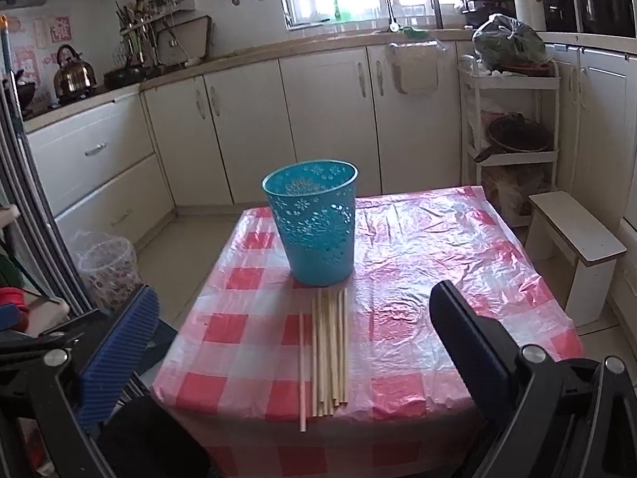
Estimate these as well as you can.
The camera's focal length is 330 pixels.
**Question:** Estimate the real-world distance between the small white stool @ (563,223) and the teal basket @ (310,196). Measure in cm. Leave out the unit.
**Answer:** 75.6

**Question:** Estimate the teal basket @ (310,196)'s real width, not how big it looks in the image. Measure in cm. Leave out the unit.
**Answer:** 10.5

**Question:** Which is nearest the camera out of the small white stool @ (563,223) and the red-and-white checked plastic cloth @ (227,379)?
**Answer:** red-and-white checked plastic cloth

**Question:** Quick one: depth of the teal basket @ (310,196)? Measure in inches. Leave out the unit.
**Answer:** 15.6

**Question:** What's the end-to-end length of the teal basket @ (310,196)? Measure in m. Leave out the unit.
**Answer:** 0.185

